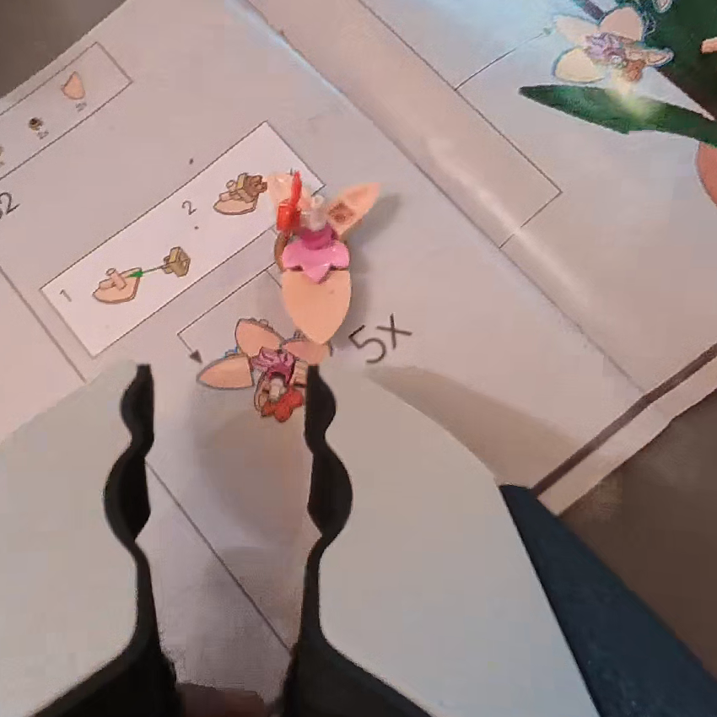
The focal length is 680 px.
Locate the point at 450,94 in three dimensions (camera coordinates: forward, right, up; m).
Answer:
(0.196, 0.022, 0.069)

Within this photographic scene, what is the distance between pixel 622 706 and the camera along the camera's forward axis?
0.069 m

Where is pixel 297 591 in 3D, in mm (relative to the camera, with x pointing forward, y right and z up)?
(148, -14, -52)

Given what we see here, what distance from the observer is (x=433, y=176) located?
0.614 feet

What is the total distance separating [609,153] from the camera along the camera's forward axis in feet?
0.636

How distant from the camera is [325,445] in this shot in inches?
3.98

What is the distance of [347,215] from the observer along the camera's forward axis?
0.173m

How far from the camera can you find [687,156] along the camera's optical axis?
0.642 feet

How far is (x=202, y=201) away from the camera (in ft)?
0.585

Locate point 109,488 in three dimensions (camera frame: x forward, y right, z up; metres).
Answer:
(0.088, -0.034, -0.018)

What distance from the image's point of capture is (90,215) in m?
0.174

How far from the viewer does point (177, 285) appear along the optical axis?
0.557 feet
